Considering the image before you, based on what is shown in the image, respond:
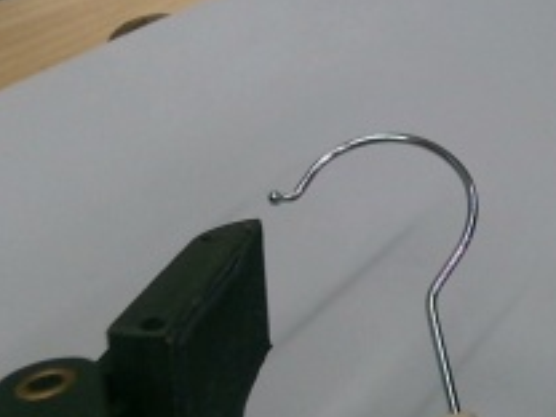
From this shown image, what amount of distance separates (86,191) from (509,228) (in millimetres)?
158

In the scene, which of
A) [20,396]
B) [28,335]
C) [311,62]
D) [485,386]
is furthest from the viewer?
[311,62]

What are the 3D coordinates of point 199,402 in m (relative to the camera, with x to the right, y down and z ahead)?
(-0.009, 0.024, 0.074)

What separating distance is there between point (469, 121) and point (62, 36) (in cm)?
21.2

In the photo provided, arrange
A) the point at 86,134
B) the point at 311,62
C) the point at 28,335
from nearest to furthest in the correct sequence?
the point at 28,335, the point at 86,134, the point at 311,62

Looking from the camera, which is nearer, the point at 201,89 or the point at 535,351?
the point at 535,351

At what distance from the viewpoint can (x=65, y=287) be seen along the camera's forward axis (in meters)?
0.206

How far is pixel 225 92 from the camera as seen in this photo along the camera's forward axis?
26.2 cm

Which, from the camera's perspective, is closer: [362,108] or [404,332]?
[404,332]

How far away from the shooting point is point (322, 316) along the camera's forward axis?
190mm

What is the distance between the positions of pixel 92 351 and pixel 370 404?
87 millimetres

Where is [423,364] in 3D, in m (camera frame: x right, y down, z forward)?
(0.046, 0.050, 0.177)

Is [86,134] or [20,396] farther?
[86,134]

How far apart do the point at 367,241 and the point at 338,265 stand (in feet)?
0.049

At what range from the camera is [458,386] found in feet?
0.562

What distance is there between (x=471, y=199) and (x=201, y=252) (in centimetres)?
15.0

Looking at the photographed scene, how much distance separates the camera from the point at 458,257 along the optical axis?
0.200 meters

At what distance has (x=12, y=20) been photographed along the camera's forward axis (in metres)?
0.334

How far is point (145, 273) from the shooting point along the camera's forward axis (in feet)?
0.677

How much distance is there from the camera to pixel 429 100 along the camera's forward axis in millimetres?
253

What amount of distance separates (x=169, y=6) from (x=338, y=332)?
0.227 metres

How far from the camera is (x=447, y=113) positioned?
0.247 metres

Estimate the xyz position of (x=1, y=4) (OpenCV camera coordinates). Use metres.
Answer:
(-0.143, -0.108, 0.344)
